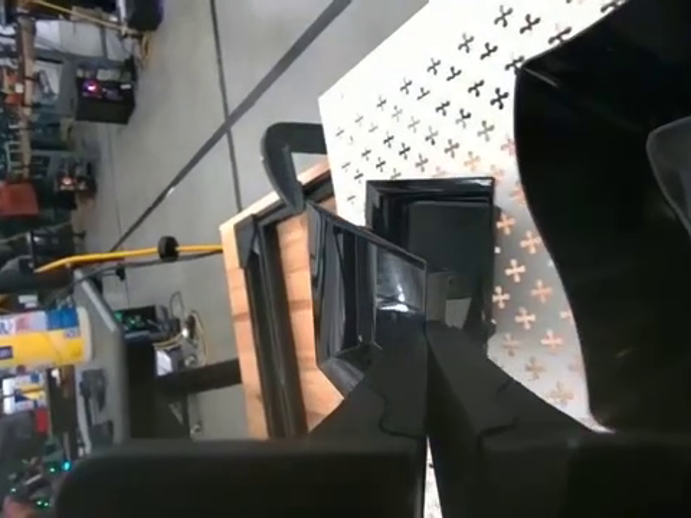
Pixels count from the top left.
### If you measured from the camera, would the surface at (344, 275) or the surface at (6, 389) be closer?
The surface at (344, 275).

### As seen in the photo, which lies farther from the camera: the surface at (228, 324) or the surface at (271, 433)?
The surface at (228, 324).

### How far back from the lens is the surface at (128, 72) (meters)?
4.46 metres.

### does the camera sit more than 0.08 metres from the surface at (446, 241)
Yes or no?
Yes.

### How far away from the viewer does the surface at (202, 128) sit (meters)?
3.11 metres.

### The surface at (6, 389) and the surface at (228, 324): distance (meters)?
1.46 metres.

